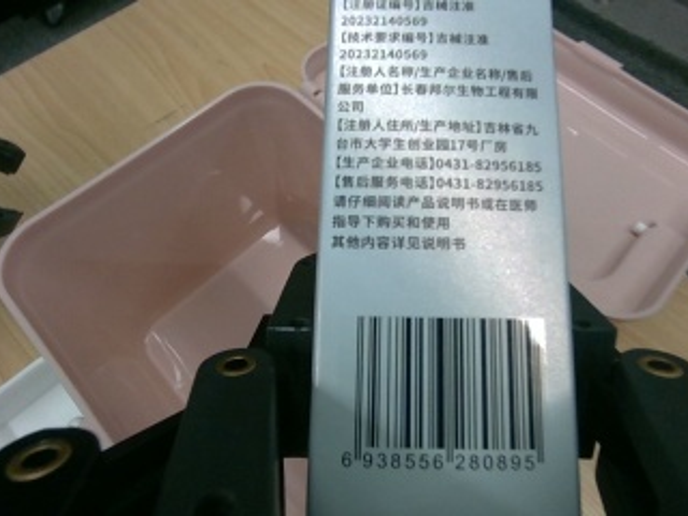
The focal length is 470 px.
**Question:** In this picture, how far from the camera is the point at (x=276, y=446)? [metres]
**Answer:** Approximately 0.057m.

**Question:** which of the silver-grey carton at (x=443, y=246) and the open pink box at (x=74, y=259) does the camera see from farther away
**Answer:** The open pink box is deeper.

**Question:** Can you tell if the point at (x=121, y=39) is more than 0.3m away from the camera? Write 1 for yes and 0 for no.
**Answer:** 1

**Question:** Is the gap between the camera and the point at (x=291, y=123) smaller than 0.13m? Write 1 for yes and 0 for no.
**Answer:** 0

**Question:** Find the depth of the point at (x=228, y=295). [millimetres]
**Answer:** That's 328mm.

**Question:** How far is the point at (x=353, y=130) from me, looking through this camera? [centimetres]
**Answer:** Looks like 7.7cm.

